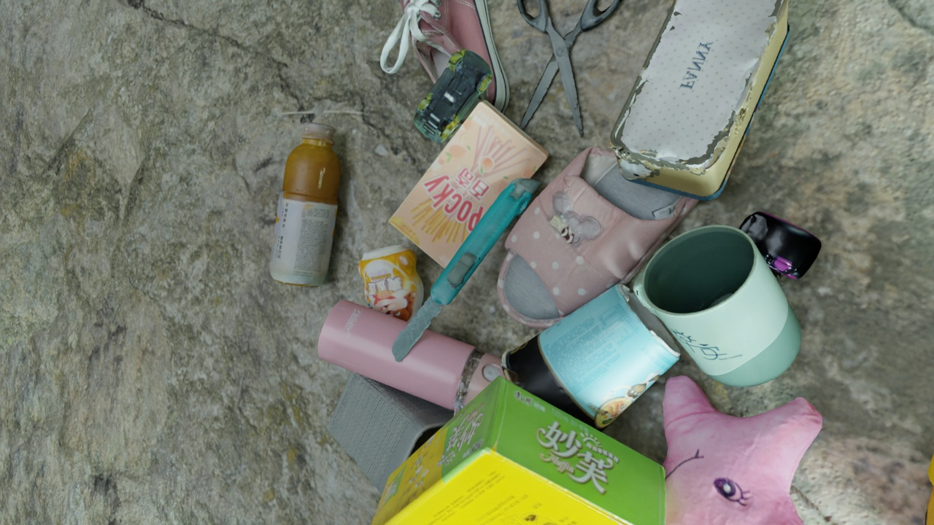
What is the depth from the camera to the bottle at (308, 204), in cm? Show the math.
Edge pixels: (319, 123), (297, 286)
Real size across the view ≈ 19.3 cm
Apparent size = √((319 - 297)² + (286 - 123)²) = 164 px
Focal length ≈ 670 px
Distance = focal length × real size / apparent size = 670 × 19.3 / 164 = 78.8 cm
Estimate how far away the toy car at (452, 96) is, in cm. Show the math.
Edge pixels: (481, 57), (426, 137)
Real size across the view ≈ 9.3 cm
Apparent size = √((481 - 426)² + (137 - 57)²) = 97 px
Distance = focal length × real size / apparent size = 670 × 9.3 / 97 = 64.2 cm
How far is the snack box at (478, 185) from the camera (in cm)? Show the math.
Edge pixels: (515, 125), (415, 245)
Real size across the view ≈ 15.6 cm
Apparent size = √((515 - 415)² + (245 - 125)²) = 156 px
Distance = focal length × real size / apparent size = 670 × 15.6 / 156 = 67.0 cm
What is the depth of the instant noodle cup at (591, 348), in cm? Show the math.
Edge pixels: (520, 387), (627, 286)
Real size across the view ≈ 12.4 cm
Apparent size = √((627 - 520)² + (387 - 286)²) = 147 px
Distance = focal length × real size / apparent size = 670 × 12.4 / 147 = 56.5 cm
